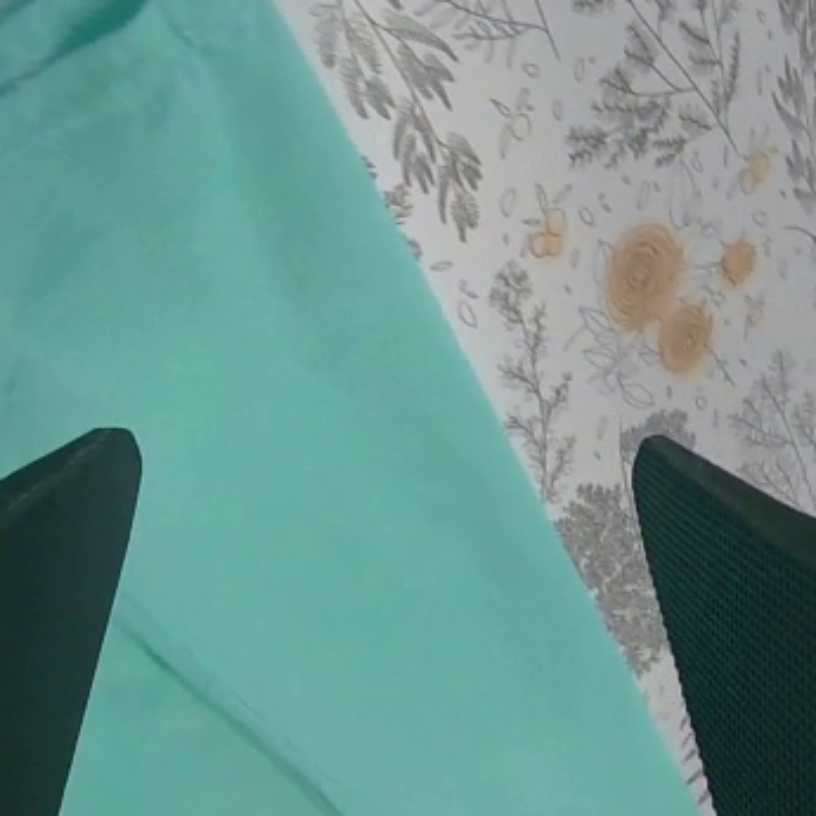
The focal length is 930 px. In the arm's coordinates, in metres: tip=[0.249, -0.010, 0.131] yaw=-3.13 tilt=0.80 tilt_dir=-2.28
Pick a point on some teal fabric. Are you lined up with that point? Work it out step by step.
Teal fabric: at (91, 209)
Where the gripper would land if lowered vertically: (128, 298)
Offset right in the picture ≈ -0.008 m
Offset up in the picture ≈ 0.024 m
Picture right, in the arm's axes = (cos(yaw), sin(yaw)) = (cos(-3.13), sin(-3.13)) = (-1.000, -0.012)
Picture up, in the arm's axes = (-sin(yaw), cos(yaw)) = (0.012, -1.000)
Move = offset right × picture right + offset up × picture up = -0.008 × (-1.000, -0.012) + 0.024 × (0.012, -1.000) = (0.008, -0.024) m
Target = tip + move = (0.249, -0.010) + (0.008, -0.024) = (0.257, -0.034) m
Distance to move = √(0.008² + (-0.024)²) = 0.025 m
Lined up (within 0.02 m)? 0.025 ≥ 0.02, so no
